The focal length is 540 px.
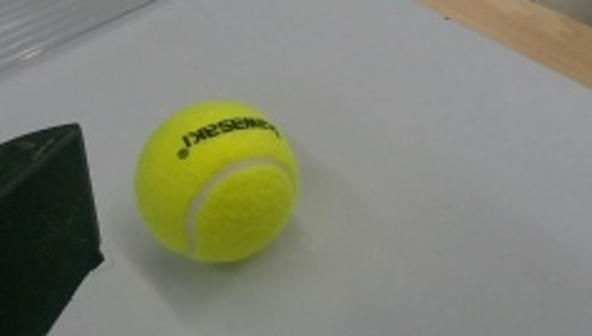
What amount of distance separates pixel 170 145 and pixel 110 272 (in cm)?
7.2

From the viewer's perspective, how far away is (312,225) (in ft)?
0.844

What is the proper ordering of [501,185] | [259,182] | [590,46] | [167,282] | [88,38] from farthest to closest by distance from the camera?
1. [590,46]
2. [88,38]
3. [501,185]
4. [167,282]
5. [259,182]

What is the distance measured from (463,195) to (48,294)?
22.5cm

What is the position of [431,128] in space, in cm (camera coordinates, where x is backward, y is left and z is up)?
(-30.0, -7.6, 2.2)

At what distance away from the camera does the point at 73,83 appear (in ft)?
1.063

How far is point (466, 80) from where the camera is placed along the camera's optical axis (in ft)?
1.072

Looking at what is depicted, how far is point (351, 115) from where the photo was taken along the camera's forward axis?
30.6 centimetres

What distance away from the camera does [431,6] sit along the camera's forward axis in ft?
1.375

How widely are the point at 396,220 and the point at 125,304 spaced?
0.126 metres

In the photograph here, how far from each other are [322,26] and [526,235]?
0.634 feet

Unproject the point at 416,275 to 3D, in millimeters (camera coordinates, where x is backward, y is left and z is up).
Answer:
(-238, -54, -47)

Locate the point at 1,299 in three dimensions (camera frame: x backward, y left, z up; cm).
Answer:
(-6.7, 3.5, -1.6)

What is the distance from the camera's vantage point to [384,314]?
22.6cm

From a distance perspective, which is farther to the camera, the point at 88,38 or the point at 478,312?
the point at 88,38

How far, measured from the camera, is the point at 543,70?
0.331 metres

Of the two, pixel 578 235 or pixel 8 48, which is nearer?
pixel 578 235

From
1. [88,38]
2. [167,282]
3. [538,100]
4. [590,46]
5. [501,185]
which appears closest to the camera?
[167,282]

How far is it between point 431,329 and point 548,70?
0.198 meters

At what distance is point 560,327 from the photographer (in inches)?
8.68

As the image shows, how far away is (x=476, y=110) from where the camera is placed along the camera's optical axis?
0.309 meters

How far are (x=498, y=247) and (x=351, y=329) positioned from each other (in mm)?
81

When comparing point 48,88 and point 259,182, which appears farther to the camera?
point 48,88
